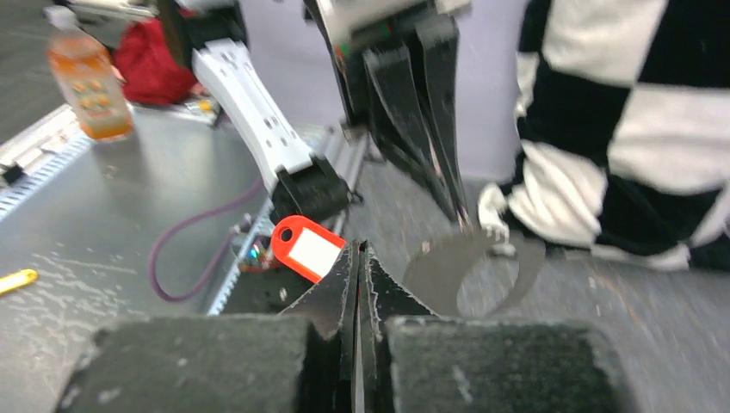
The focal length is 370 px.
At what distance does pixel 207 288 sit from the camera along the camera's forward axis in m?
0.476

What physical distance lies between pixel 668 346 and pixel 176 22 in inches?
29.24

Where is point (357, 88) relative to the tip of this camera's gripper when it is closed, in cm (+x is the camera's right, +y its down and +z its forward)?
(-0.2, -8.5, 6.2)

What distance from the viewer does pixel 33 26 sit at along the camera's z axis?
268.1 cm

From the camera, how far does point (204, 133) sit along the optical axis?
2.302 ft

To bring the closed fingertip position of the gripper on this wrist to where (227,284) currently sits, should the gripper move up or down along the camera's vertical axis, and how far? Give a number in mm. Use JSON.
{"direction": "down", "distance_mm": 83}

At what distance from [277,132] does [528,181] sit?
38.5cm

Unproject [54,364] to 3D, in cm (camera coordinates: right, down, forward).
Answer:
(-32.8, 16.7, 39.3)

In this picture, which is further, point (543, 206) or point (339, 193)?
point (543, 206)

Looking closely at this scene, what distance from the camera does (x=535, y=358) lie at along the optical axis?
0.031m

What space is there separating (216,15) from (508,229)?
0.513 m

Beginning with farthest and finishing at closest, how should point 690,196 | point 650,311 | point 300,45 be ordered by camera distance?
point 300,45, point 650,311, point 690,196

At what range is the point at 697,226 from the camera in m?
0.522

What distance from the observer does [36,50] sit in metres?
2.444

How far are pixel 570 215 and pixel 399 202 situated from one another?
0.846 feet

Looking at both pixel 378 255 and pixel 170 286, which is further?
pixel 378 255

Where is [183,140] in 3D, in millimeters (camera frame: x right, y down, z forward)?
(-330, -123, 681)

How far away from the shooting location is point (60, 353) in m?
0.401

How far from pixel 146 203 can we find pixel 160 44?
44.1 centimetres

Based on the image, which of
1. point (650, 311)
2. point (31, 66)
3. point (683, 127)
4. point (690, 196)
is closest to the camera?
point (683, 127)

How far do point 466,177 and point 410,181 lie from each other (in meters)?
0.116

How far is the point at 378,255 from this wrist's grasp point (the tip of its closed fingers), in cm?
40.2

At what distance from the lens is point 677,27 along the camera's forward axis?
365 millimetres

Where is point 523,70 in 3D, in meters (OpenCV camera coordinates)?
(0.238, -0.204, 0.549)

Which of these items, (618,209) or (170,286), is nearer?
(170,286)

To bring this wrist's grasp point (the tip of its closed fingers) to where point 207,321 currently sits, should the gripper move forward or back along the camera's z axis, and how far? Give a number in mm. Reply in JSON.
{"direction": "back", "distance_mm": 116}

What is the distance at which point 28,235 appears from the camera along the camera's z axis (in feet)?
1.646
